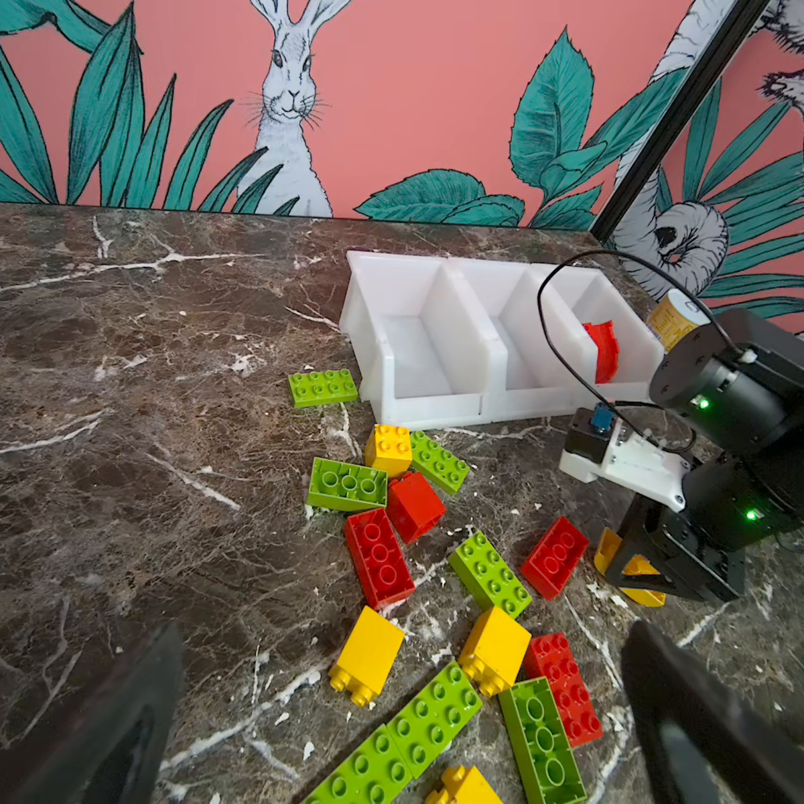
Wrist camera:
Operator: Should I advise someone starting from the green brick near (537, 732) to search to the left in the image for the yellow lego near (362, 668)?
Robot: Yes
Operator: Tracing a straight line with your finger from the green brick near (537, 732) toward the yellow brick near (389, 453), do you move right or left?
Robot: Left
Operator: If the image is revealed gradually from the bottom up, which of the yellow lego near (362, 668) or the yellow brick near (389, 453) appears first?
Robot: The yellow lego
